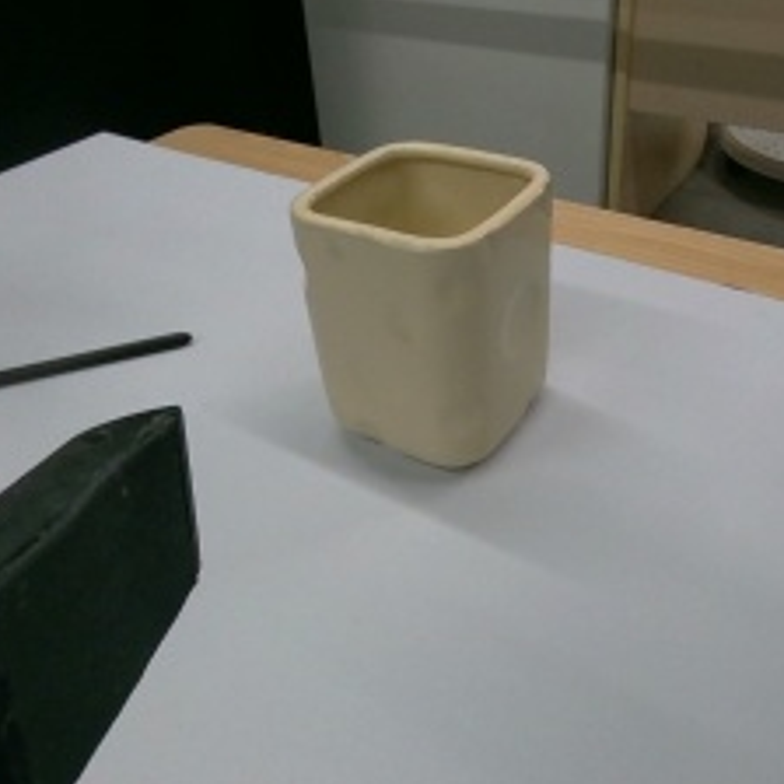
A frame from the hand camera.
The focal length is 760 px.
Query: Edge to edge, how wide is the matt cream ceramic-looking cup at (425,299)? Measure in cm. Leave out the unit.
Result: 9.4
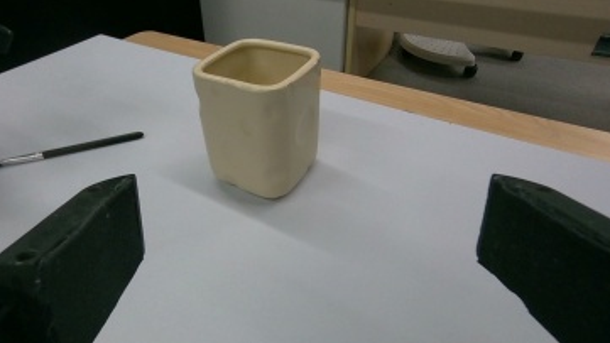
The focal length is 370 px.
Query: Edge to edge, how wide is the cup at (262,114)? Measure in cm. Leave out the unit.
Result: 9.4
